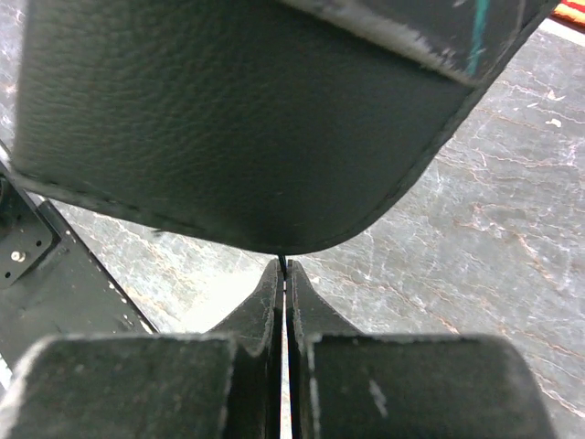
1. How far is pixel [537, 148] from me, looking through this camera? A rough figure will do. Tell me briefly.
I'd say 286 millimeters.
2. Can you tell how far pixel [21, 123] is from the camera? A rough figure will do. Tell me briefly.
Estimated at 64 millimeters.
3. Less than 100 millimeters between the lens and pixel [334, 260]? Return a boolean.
False
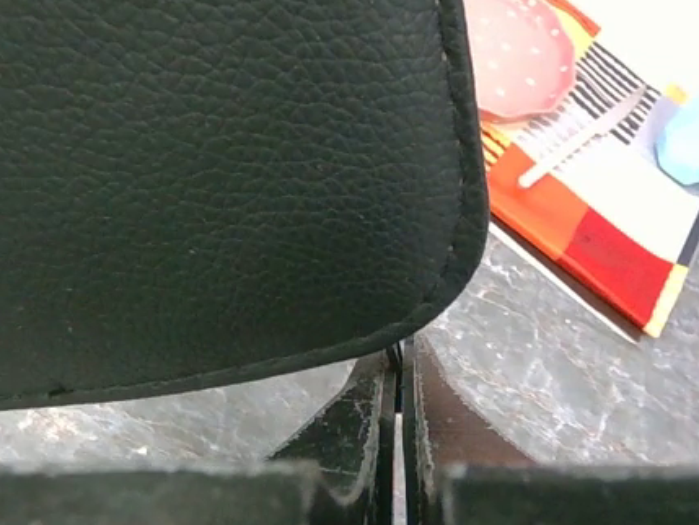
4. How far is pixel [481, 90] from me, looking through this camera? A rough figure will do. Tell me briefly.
I'd say 579 millimeters.
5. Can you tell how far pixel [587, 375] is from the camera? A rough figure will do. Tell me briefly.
Estimated at 488 millimeters.
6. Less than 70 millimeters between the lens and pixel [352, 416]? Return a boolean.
False
